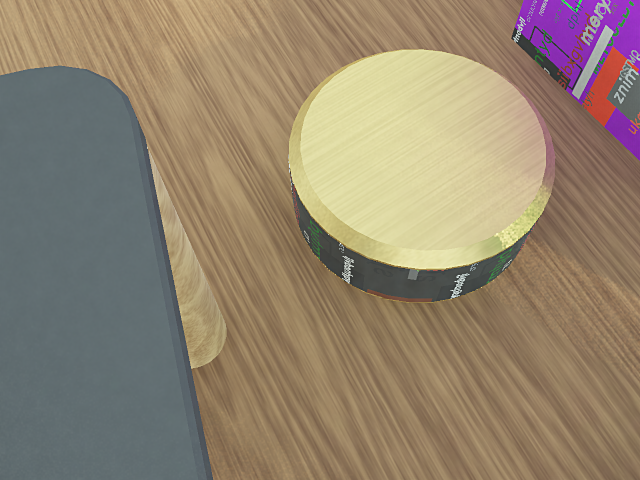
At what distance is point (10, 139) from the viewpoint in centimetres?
11.3

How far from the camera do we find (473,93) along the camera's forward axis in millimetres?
210

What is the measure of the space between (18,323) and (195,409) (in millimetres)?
30

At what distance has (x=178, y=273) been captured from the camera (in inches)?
6.02

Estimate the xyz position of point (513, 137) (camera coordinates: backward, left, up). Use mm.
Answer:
(-202, -61, 32)

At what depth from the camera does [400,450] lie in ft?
0.633

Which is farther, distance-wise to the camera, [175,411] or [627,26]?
[627,26]

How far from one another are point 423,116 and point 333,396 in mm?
94

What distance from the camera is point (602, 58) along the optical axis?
229mm

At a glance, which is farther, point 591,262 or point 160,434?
point 591,262

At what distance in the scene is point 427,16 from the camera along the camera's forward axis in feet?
0.900

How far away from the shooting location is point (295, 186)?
0.200 metres

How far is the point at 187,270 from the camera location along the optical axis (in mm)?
157

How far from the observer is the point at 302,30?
0.272 meters

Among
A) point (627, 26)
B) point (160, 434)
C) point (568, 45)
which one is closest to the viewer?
point (160, 434)

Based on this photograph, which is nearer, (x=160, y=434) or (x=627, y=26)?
(x=160, y=434)

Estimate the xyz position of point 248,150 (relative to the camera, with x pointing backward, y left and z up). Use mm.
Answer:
(-244, 27, 34)

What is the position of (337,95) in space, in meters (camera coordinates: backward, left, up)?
(-0.211, -0.006, 0.048)

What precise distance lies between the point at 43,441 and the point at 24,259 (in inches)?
1.16

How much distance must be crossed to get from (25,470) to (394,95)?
0.525 ft

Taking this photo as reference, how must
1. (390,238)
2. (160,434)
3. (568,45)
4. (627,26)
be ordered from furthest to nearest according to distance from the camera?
(568,45), (627,26), (390,238), (160,434)

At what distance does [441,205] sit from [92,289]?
0.118 m

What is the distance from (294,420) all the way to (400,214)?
0.234 ft
